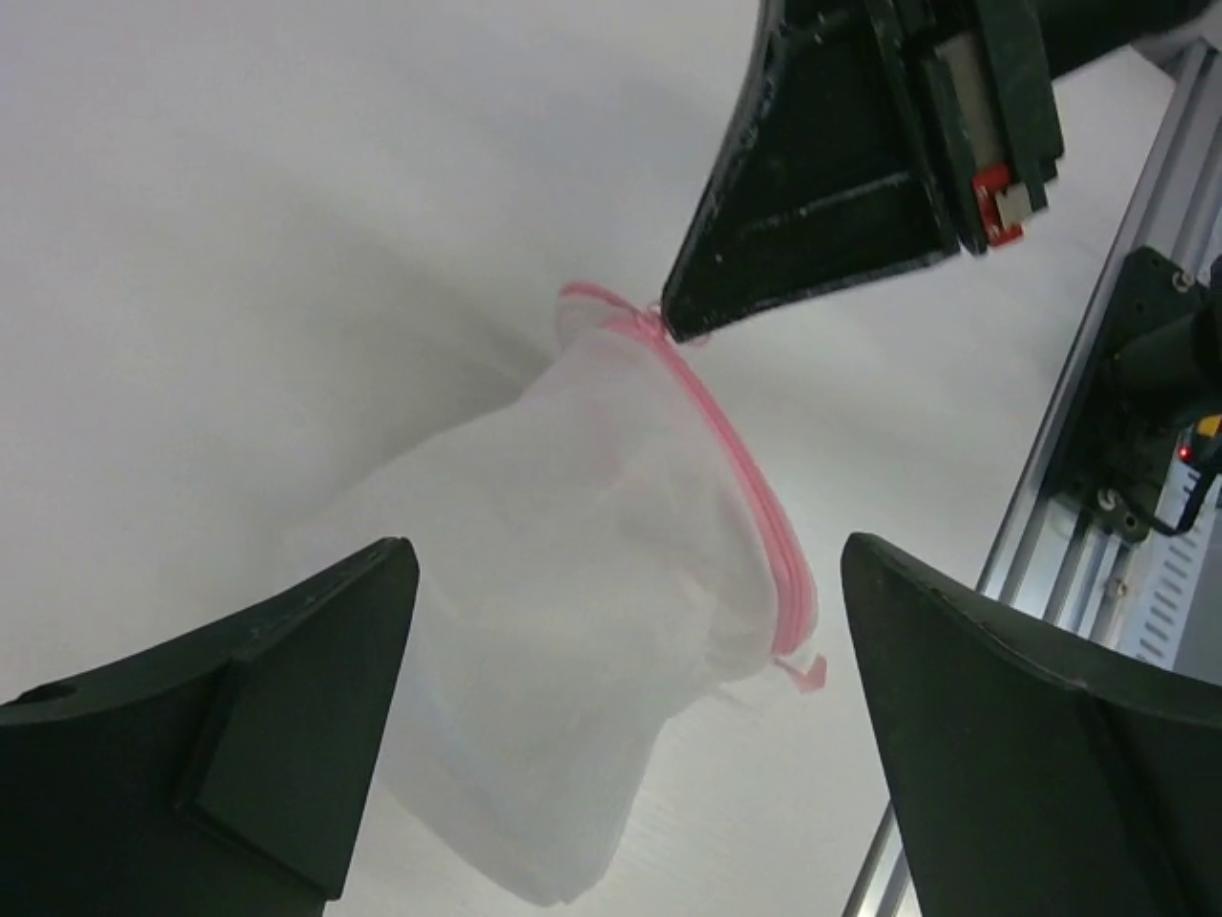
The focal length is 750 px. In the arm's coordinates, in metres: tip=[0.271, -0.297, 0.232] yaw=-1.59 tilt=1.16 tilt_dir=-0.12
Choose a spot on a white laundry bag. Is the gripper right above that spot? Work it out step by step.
White laundry bag: pixel (613, 564)
Spot straight below the gripper: (524, 620)
Offset right in the picture ~ 0.041 m
Offset up in the picture ~ 0.027 m
Picture right, in the arm's axes = (cos(yaw), sin(yaw)) = (cos(-1.59), sin(-1.59)) = (-0.019, -1.000)
Picture up, in the arm's axes = (-sin(yaw), cos(yaw)) = (1.000, -0.019)
Move = offset right * picture right + offset up * picture up = 0.041 * (-0.019, -1.000) + 0.027 * (1.000, -0.019) = (0.026, -0.042) m
Target = tip + move = (0.271, -0.297) + (0.026, -0.042) = (0.297, -0.339) m
Distance to move = sqrt(0.026**2 + (-0.042)**2) = 0.049 m
Lined up (within 0.02 m)? 0.049 >= 0.02, so no
